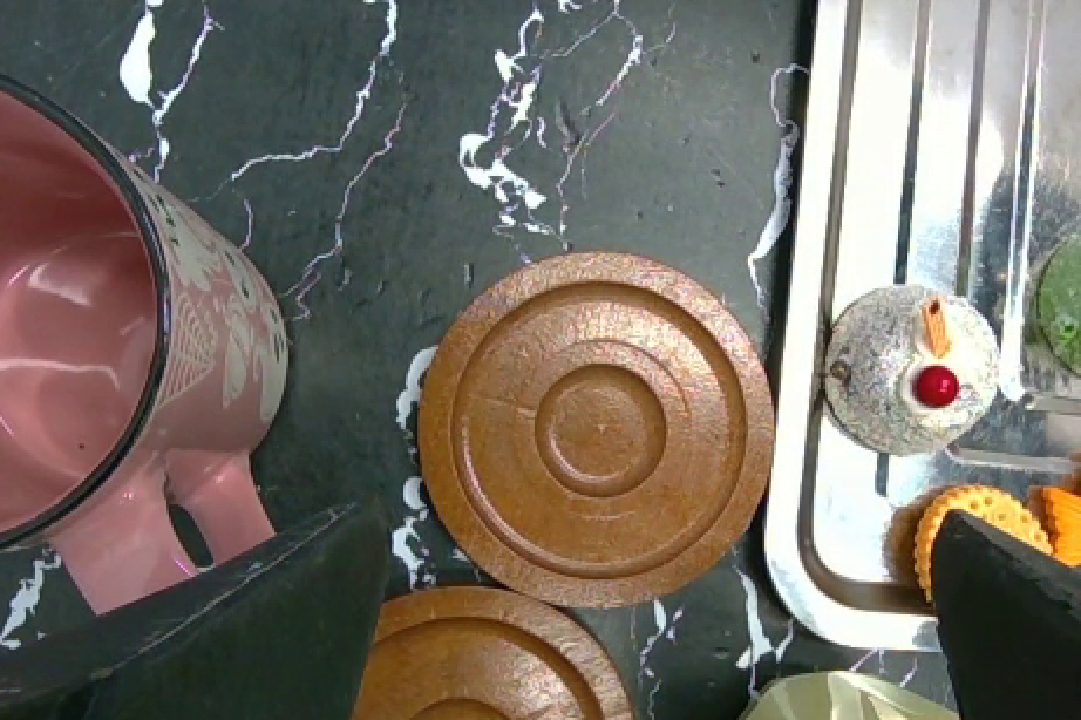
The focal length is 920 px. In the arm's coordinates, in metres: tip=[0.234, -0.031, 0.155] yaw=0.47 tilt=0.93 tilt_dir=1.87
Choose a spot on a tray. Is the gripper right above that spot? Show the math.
Tray: pixel (1070, 24)
Spot straight below the gripper: (559, 486)
Gap right in the picture ≈ 0.184 m
Gap up in the picture ≈ 0.167 m
Picture right, in the arm's axes = (cos(yaw), sin(yaw)) = (cos(0.47), sin(0.47)) = (0.892, 0.453)
Picture up, in the arm's axes = (-sin(yaw), cos(yaw)) = (-0.453, 0.892)
Move = gap right * picture right + gap up * picture up = 0.184 * (0.892, 0.453) + 0.167 * (-0.453, 0.892) = (0.088, 0.232) m
Goal = tip + move = (0.234, -0.031) + (0.088, 0.232) = (0.322, 0.201) m
Distance to move = sqrt(0.088^2 + 0.232^2) = 0.248 m
Lined up (within 0.02 m)? 0.248 >= 0.02, so no
